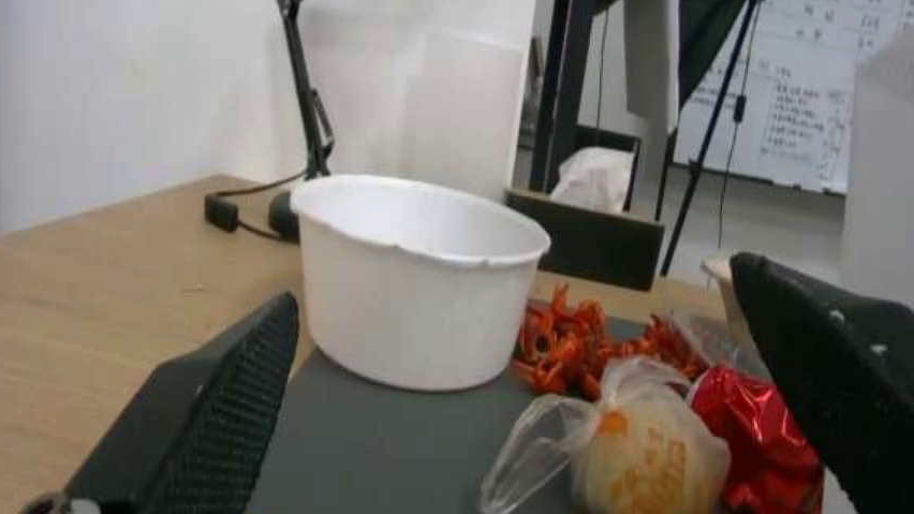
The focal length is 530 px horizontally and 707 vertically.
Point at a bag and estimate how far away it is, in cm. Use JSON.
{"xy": [645, 457], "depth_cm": 28.6}
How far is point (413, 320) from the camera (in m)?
0.37
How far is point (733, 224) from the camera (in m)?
2.87
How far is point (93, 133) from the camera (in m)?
0.88
